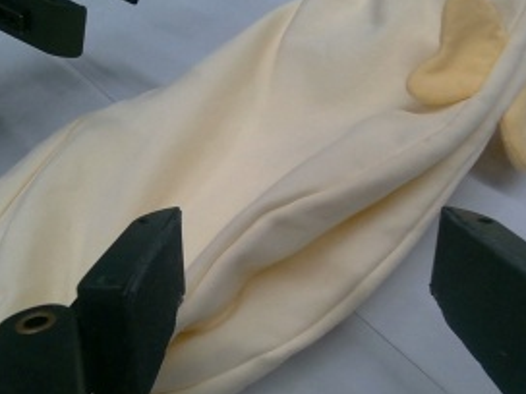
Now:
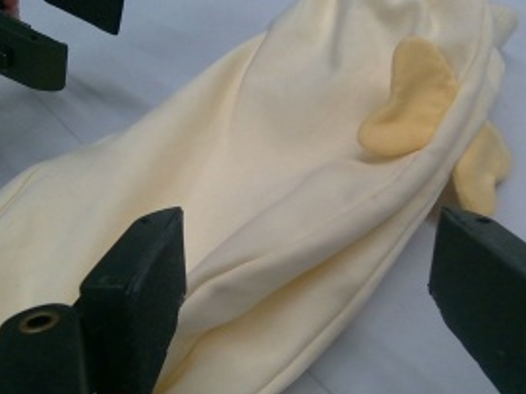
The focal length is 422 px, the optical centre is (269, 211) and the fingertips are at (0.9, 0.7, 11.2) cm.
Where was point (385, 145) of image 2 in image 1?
[435, 94]
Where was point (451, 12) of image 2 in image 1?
out of view
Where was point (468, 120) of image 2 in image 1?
[517, 71]
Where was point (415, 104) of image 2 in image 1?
[464, 54]
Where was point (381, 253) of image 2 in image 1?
[432, 196]
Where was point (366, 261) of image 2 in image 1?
[417, 203]
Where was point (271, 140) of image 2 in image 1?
[313, 95]
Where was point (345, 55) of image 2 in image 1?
[388, 11]
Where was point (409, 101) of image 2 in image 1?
[458, 51]
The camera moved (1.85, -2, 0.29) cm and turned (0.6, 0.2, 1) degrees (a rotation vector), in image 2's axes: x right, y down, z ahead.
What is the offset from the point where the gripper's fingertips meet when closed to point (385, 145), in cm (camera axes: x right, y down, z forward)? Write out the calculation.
Same point in image 1: (435, 94)
Lens distortion: small
Without the rotation = (435, 94) rotated by (-0.6, -0.2, -1) degrees = (431, 96)
Shift in y = 96 - 145 = -49 px
Pixels from centre = 96 - 211 = -115 px
Depth = (focal length × move down - pixels from centre × move ahead) / shift = (422 × (-2) - (-115) × 0.29) / (-49) = (-844 - (-33.35)) / (-49) = -810.65 / (-49) = 16.5 cm
Right of the camera = (x - centre x) × depth / focal length = (385 - 269) × 16.5 / 422 = 4.5 cm
Down from the camera = (y - centre y) × depth / focal length = (145 - 211) × 16.5 / 422 = -2.6 cm
From the fingertips = (right, down, depth) - fingertips = (4.5, -2.6, 16.5) - (0.9, 0.7, 11.2) = (3.6, -3.3, 5.3) cm
Between the fingers? no
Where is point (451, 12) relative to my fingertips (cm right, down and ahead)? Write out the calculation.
Same point in image 1: out of view, so can't triangulate
Estimated depth ≈ 17.4 cm
Right of the camera = (x - centre x) × depth / focal length = (451 - 269) × 17.4 / 422 = 7.5 cm
Down from the camera = (y - centre y) × depth / focal length = (12 - 211) × 17.4 / 422 = -8.2 cm
From the fingertips = (right, down, depth) - fingertips = (7.5, -8.2, 17.4) - (0.9, 0.7, 11.2) = (6.6, -8.9, 6.2) cm
Between the fingers? no
